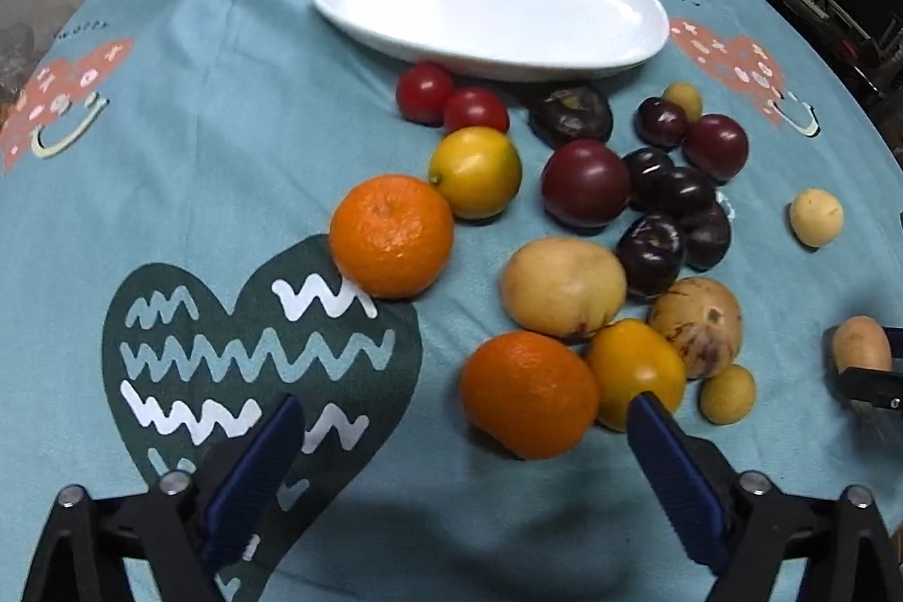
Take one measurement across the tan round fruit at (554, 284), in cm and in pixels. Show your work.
Real size: about 4.4 cm
Edges: (503, 272), (623, 301)
Size in pixels = sqrt((623 - 503)^2 + (301 - 272)^2) = 123 px
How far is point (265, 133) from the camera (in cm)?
19.0
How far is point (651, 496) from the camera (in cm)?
13.5
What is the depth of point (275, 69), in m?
0.212
